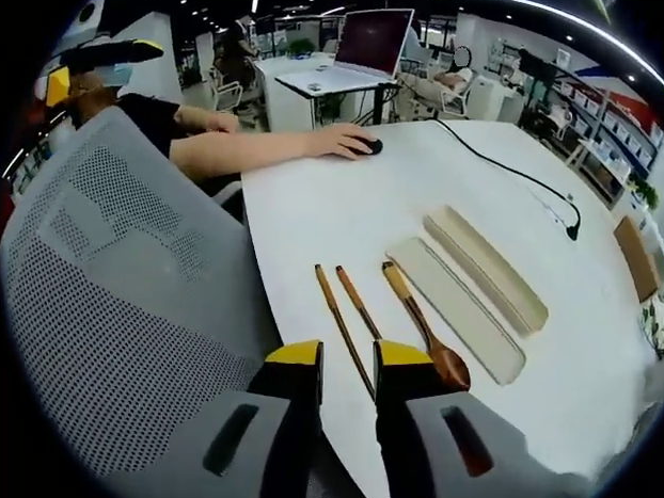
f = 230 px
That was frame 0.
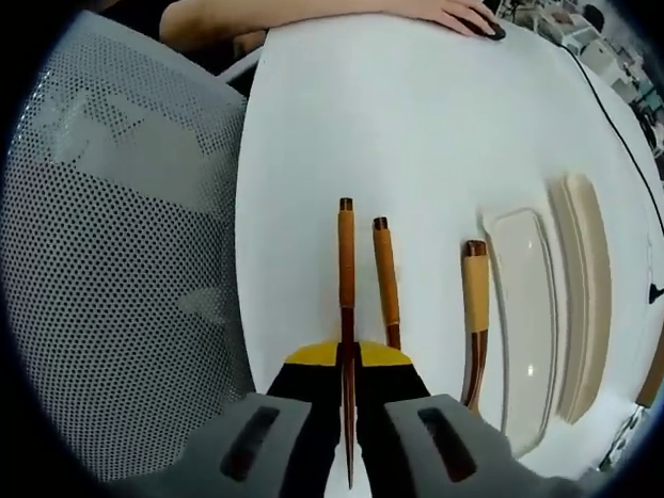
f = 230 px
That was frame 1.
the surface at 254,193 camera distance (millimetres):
142
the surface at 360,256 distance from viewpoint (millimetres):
128
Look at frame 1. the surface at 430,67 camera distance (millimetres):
139
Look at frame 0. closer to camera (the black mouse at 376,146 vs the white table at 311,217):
white table
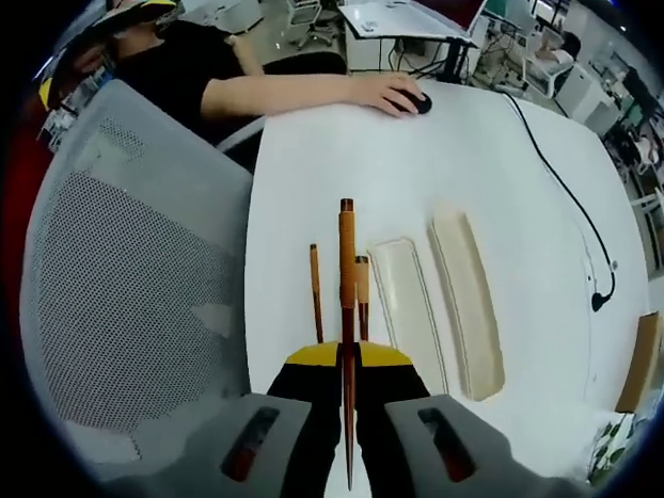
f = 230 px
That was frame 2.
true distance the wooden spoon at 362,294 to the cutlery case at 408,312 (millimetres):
57
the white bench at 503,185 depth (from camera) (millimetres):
277
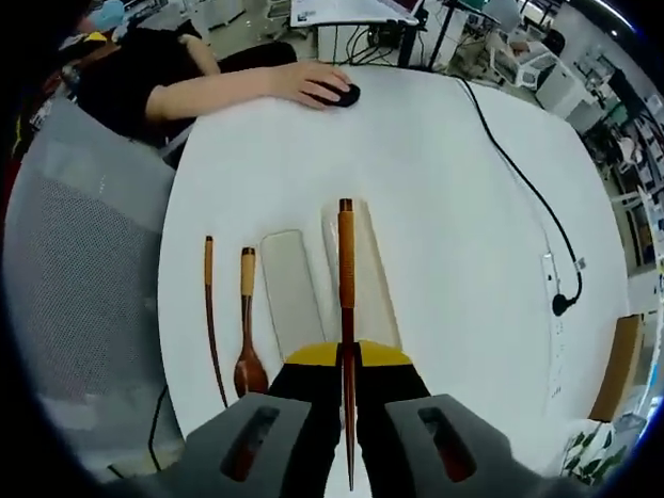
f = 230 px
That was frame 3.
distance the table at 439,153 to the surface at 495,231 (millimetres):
145
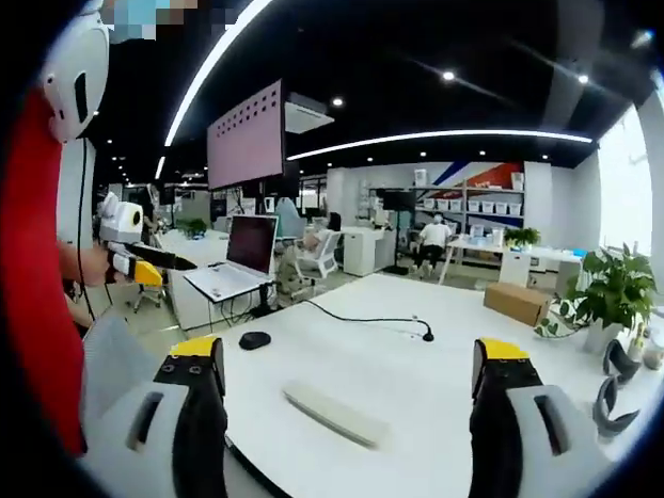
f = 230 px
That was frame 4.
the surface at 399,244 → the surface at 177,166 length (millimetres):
6133
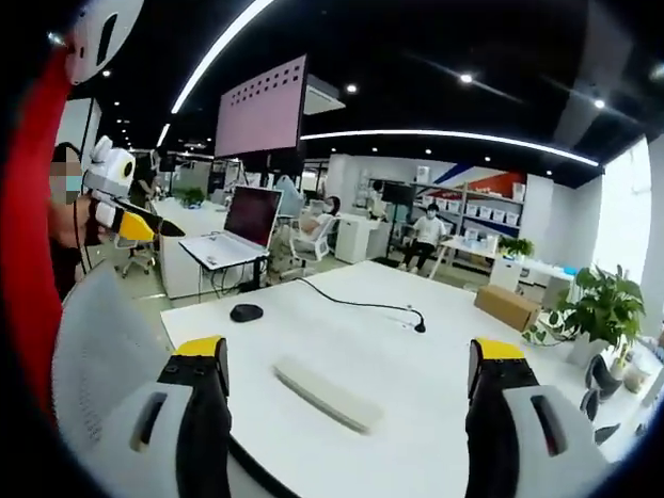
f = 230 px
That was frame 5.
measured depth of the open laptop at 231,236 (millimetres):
962
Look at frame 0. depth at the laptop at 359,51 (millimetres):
522
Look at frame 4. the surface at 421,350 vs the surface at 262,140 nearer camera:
surface at 421,350
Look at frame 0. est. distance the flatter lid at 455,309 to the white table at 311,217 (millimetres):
239
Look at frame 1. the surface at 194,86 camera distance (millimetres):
115
